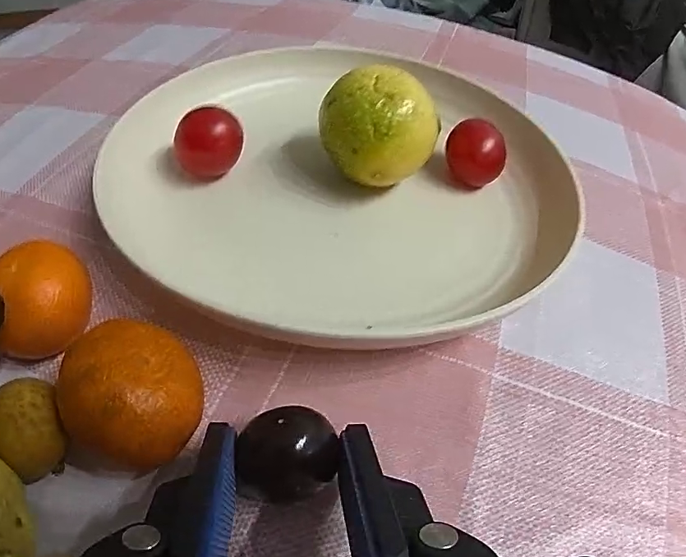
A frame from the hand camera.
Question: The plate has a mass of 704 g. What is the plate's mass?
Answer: 704 g

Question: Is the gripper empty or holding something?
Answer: The gripper is holding something.

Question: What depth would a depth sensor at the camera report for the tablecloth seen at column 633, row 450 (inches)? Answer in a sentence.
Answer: It's 5.6 inches away.

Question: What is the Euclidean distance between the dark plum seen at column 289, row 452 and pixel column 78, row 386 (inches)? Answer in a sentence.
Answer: My estimate is 2.1 inches.

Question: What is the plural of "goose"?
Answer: Geese

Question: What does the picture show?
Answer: A gripper holds a small dark round fruit in front of a pale plate with two red fruits and a yellow-green citrus, with more fruit to the left on a pink and white checked cloth.

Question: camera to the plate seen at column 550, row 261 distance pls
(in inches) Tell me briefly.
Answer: Close to 6.7 inches.

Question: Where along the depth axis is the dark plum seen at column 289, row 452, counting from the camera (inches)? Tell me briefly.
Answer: Depth: 4.4 inches.

